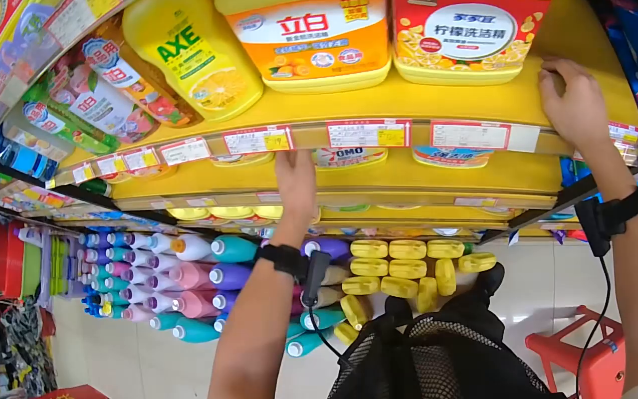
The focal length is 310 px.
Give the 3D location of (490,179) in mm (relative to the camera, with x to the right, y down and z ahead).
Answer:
(331, -45, 534)

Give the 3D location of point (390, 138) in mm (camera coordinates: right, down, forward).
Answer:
(78, -69, 332)

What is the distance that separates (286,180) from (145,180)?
0.468 m

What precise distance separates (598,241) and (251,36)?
16.91 inches

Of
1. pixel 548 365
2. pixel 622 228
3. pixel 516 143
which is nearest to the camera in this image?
pixel 622 228

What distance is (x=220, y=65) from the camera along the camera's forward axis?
29.9 centimetres

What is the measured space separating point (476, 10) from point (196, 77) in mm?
275

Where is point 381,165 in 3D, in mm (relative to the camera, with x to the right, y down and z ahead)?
(119, -65, 577)

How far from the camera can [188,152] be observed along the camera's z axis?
40.4 centimetres

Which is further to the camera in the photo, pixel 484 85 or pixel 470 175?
pixel 470 175

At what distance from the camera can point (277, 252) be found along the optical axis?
0.391 m

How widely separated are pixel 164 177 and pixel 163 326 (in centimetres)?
86.8

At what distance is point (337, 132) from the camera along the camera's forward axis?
0.345 meters

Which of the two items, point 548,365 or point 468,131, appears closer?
point 468,131

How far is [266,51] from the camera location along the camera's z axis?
279 millimetres

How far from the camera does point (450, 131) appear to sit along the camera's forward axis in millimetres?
312

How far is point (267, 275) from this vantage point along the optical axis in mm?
360

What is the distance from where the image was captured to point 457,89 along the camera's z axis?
0.305 m

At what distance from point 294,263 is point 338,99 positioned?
216 mm

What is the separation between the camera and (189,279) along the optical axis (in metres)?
1.258

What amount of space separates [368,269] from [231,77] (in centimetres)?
93.3

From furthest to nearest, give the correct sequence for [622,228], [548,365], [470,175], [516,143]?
[548,365], [470,175], [516,143], [622,228]

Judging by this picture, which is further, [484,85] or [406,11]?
[484,85]
